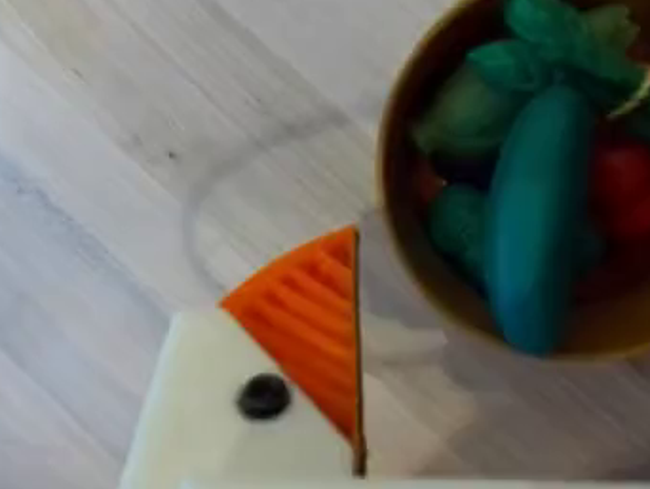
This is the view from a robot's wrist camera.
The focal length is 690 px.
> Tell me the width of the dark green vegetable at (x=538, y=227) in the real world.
3.3 centimetres
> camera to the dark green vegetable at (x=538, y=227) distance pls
21.5 centimetres
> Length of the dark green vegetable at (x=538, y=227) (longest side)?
8.7 centimetres
